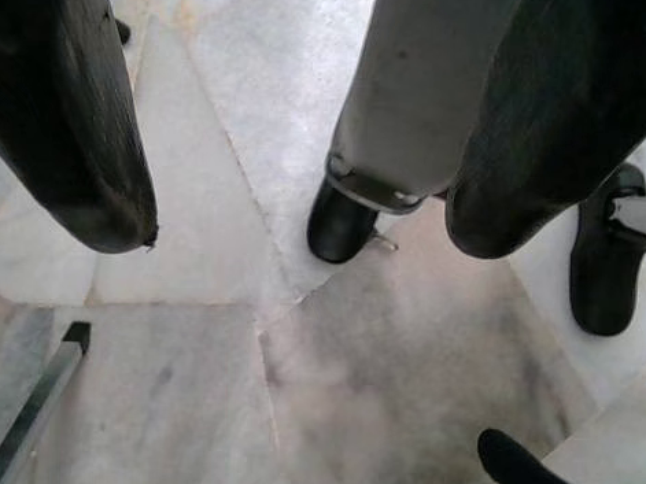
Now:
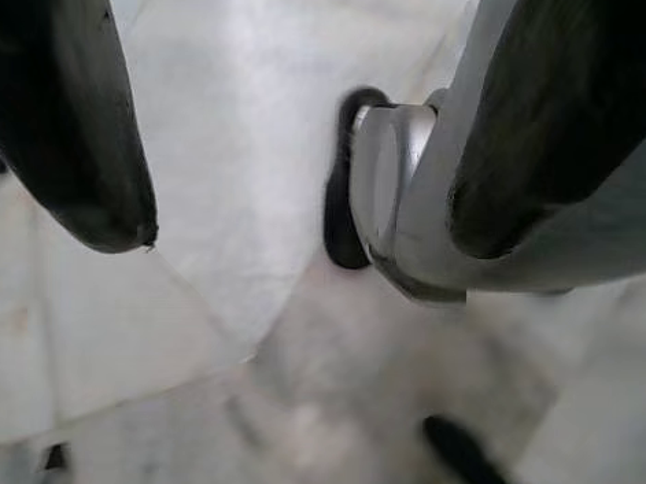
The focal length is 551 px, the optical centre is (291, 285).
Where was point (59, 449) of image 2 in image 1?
[85, 327]
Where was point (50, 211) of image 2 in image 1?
on the gripper
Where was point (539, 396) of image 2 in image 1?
[557, 427]
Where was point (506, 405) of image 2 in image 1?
[525, 424]
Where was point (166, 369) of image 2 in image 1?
[214, 284]
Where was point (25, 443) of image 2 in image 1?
[50, 310]
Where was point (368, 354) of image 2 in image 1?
[411, 334]
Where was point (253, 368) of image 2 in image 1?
[298, 310]
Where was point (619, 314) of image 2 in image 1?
out of view
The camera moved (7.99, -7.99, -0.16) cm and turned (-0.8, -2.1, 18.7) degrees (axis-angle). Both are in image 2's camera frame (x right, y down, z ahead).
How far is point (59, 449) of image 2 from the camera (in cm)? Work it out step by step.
In image 1: (85, 327)
Lens distortion: small
Without the rotation = (85, 327) rotated by (0.8, 2.1, -18.7) degrees = (130, 379)
Parallax in x = 130 - 59 = 71 px
Pixels from centre = 130 - 291 = -161 px
Depth = (focal length * move right - pixels from centre * move ahead) / parallax = (551 * 7.99 - (-161) * (-0.16)) / 71 = (4402.49 - 25.76) / 71 = 4376.73 / 71 = 61.6 cm
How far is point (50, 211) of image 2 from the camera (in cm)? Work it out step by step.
In image 1: it moves with the camera, so can't triangulate
Depth: about 7.7 cm
